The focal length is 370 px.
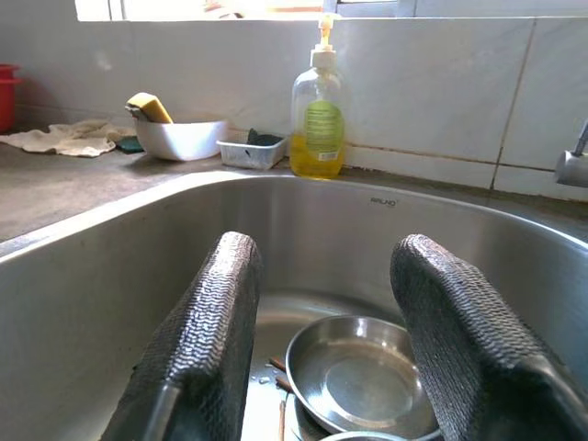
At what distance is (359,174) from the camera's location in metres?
0.496

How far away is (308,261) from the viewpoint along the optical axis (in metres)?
0.507

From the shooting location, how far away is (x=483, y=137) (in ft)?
1.436

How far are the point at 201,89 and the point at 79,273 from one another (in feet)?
1.205

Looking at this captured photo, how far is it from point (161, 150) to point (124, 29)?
263mm

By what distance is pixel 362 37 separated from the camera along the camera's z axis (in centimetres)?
45.6

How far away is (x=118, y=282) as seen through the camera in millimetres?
350

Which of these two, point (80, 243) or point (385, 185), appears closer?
point (80, 243)

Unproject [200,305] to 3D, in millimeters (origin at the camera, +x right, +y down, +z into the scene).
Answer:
(-16, 16, 66)

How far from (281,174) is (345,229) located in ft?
0.356

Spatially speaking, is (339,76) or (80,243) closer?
(80,243)

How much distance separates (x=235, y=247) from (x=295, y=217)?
0.399m

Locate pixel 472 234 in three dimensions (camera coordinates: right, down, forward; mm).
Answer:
(195, 21, 407)

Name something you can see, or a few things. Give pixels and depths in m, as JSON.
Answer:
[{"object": "steel pan", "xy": [360, 378], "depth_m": 0.424}]

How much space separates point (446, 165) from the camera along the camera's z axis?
0.465 meters

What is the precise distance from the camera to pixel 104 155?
1.804 feet

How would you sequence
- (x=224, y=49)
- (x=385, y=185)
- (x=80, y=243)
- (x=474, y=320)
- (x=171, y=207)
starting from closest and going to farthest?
(x=474, y=320)
(x=80, y=243)
(x=171, y=207)
(x=385, y=185)
(x=224, y=49)

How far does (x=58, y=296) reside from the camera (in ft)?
0.971
